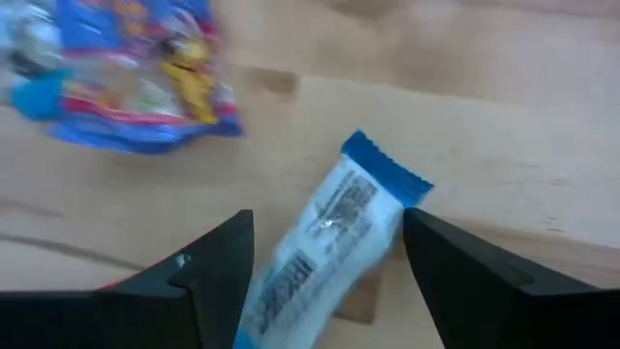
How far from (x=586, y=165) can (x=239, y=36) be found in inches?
5.43

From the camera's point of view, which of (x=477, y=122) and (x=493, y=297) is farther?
(x=477, y=122)

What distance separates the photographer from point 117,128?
11.8 cm

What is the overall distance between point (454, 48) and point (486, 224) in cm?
6.6

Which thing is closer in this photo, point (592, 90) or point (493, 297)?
point (493, 297)

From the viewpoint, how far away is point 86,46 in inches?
4.86

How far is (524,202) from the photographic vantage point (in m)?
0.11

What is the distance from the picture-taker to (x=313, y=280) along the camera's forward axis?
0.346 ft

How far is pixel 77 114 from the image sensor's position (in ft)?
0.38

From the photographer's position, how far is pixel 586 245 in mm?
108

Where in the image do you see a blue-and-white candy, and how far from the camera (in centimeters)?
[334, 233], 10.6 centimeters

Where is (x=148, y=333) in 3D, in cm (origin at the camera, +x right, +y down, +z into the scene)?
(-2.2, 2.2, 4.3)

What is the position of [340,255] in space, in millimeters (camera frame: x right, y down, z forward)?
(11, 28, 105)

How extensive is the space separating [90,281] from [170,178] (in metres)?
0.05

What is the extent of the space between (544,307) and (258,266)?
0.09m

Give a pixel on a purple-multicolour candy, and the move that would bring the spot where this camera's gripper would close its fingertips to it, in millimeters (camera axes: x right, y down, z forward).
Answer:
[126, 67], offset (-81, -59, 13)

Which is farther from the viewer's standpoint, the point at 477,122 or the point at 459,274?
the point at 477,122

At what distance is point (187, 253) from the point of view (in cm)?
7.0

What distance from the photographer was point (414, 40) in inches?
4.73
